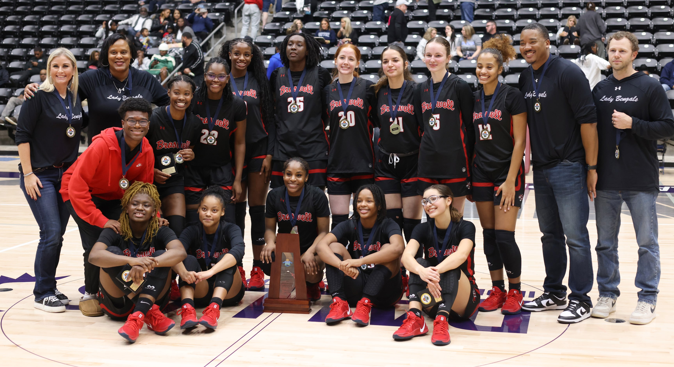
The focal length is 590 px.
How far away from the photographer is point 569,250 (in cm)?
368

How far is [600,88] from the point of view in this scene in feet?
11.9

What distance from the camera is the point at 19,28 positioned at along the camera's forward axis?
15312mm

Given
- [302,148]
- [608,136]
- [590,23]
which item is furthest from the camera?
[590,23]

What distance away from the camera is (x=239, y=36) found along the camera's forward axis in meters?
13.6

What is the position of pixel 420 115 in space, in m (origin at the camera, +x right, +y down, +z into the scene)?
(0.57, -0.46, 4.02)

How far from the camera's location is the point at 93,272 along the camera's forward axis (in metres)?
3.92

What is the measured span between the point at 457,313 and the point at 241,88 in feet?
7.34

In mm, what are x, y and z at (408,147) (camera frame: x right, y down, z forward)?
(499, -249, 4078)

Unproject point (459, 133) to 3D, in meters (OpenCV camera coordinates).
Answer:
(0.81, -0.33, 3.85)

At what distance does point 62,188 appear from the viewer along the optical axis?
12.5 ft

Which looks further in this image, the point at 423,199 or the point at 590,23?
the point at 590,23

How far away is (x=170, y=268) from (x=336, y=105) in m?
1.58

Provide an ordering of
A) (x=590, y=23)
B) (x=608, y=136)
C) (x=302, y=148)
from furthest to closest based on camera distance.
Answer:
(x=590, y=23) → (x=302, y=148) → (x=608, y=136)

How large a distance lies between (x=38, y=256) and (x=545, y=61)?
3579 millimetres

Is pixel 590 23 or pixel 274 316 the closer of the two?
pixel 274 316

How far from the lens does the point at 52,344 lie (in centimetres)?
332

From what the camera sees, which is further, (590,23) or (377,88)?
(590,23)

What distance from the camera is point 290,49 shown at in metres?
4.28

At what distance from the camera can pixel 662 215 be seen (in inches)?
278

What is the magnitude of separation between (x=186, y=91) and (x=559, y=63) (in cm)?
243

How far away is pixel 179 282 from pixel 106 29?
448 inches

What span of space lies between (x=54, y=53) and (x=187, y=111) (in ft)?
3.01
